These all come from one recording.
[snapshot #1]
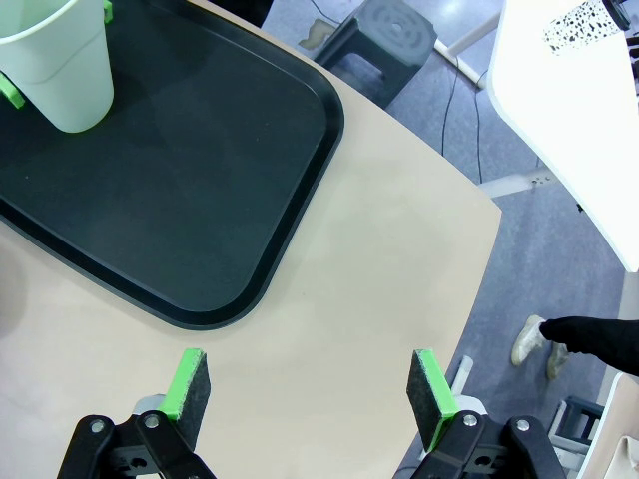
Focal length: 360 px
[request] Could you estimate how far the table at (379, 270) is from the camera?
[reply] Along the camera's viewing axis, the table at (379, 270) is 350 millimeters out.
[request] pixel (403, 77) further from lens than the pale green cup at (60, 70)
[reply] yes
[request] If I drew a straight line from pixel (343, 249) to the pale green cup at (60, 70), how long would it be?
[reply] Going straight from pixel (343, 249) to the pale green cup at (60, 70) covers 278 millimeters.
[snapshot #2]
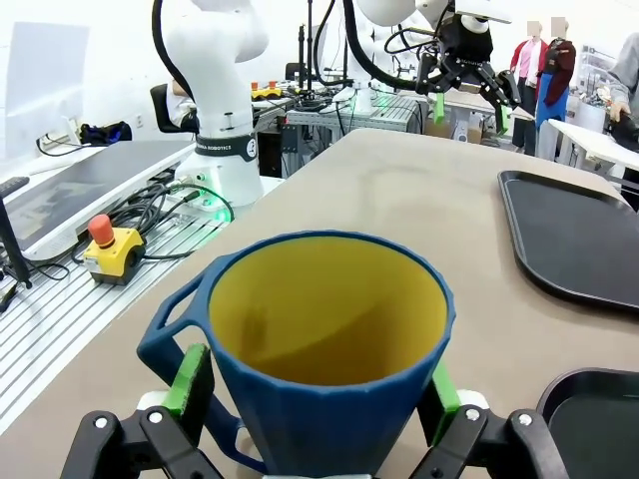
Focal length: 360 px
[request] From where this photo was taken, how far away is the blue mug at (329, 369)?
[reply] The blue mug at (329, 369) sits 150 millimeters from the camera.
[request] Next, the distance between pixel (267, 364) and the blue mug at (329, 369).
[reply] The segment joining pixel (267, 364) and the blue mug at (329, 369) has a length of 28 millimeters.
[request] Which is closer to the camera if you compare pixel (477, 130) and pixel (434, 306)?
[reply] Of pixel (477, 130) and pixel (434, 306), the one in front from the camera's view is pixel (434, 306).
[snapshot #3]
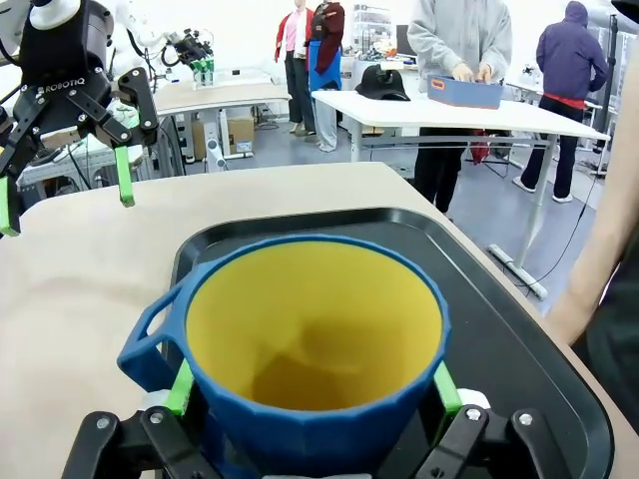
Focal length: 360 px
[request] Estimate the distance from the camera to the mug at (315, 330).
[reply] Looking through the camera, the mug at (315, 330) is about 140 millimeters away.
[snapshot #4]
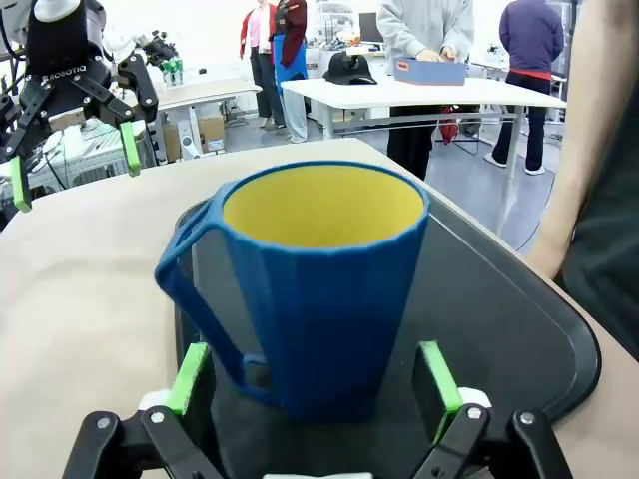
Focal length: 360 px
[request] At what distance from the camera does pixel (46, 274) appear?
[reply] The z-distance from the camera to pixel (46, 274) is 295 millimeters.
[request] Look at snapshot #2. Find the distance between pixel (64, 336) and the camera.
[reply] From the lens, pixel (64, 336) is about 412 millimeters away.
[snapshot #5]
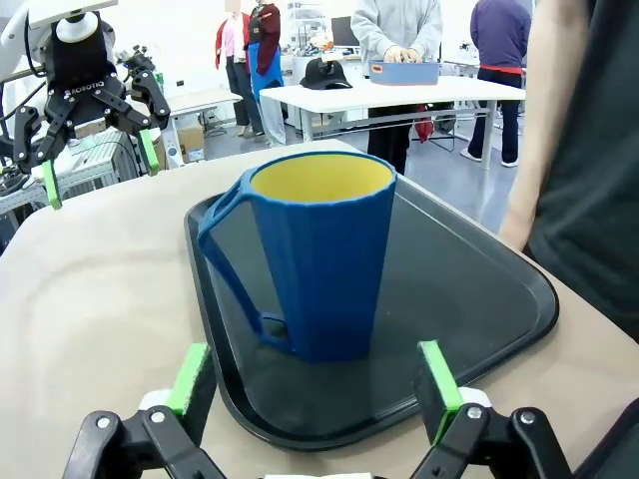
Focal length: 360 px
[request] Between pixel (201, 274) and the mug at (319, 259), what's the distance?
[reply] Going straight from pixel (201, 274) to the mug at (319, 259) covers 163 millimeters.
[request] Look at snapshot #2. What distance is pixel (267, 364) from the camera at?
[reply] The camera sees pixel (267, 364) at a depth of 139 millimeters.
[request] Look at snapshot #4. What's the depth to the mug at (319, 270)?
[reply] Looking through the camera, the mug at (319, 270) is about 105 millimeters away.
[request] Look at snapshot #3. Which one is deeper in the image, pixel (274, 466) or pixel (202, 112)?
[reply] Given pixel (202, 112) and pixel (274, 466), the farther one from the lens is pixel (202, 112).
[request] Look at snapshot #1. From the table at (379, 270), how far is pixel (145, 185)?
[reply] The estimated distance from pixel (145, 185) to the table at (379, 270) is 231 millimeters.
